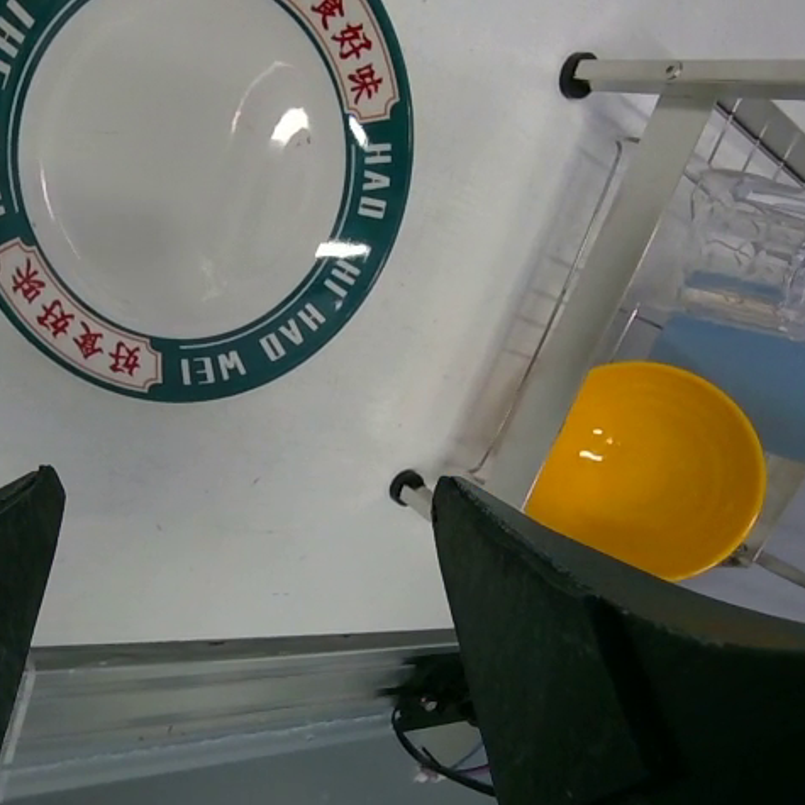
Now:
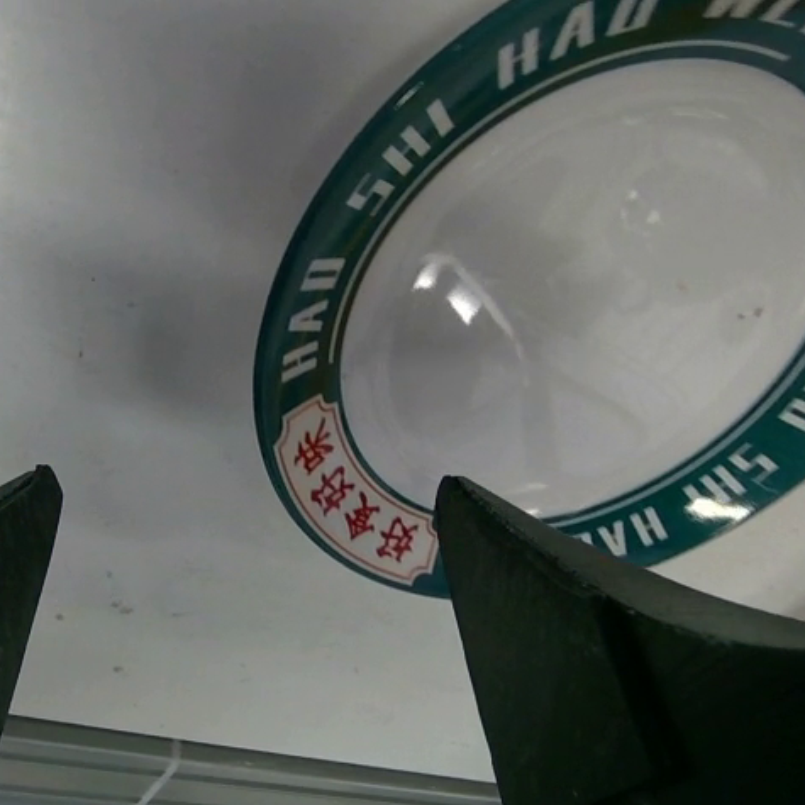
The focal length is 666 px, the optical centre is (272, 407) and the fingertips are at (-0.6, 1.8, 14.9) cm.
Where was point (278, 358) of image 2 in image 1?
out of view
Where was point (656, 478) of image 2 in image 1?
[304, 280]
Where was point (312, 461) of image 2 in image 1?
[30, 293]
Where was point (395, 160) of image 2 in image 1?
[1, 43]
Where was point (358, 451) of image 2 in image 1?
[68, 288]
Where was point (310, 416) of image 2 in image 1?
[15, 254]
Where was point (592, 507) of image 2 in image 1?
[269, 312]
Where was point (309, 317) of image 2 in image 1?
out of view
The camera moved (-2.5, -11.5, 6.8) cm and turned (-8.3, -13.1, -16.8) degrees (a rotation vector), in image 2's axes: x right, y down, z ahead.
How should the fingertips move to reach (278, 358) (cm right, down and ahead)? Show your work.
Same point in image 1: out of view, so can't triangulate
Depth: about 16.5 cm
Right of the camera = (x - centre x) * depth / focal length = (278 - 272) * 16.5 / 666 = 0.1 cm
Down from the camera = (y - centre y) * depth / focal length = (358 - 407) * 16.5 / 666 = -1.2 cm
From the fingertips = (right, down, depth) - fingertips = (0.1, -1.2, 16.5) - (-0.6, 1.8, 14.9) = (0.7, -3.0, 1.6) cm
Between the fingers? no
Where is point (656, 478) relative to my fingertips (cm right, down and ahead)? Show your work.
Same point in image 1: (304, 280)
Lens distortion: small
Without the rotation = (304, 280) rotated by (8.3, 13.1, 16.8) degrees = (518, 209)
Parallax in y = 209 - 478 = -269 px
Pixels from centre = 209 - 407 = -198 px
Depth = (focal length * move down - pixels from centre * move ahead) / parallax = (666 * (-11.5) - (-198) * 6.8) / (-269) = (-7659 - (-1346.4)) / (-269) = -6312.6 / (-269) = 23.5 cm
Right of the camera: about 13.7 cm
Down from the camera: about 2.5 cm
From the fingertips = (right, down, depth) - fingertips = (13.7, 2.5, 23.5) - (-0.6, 1.8, 14.9) = (14.3, 0.7, 8.6) cm
Between the fingers? no
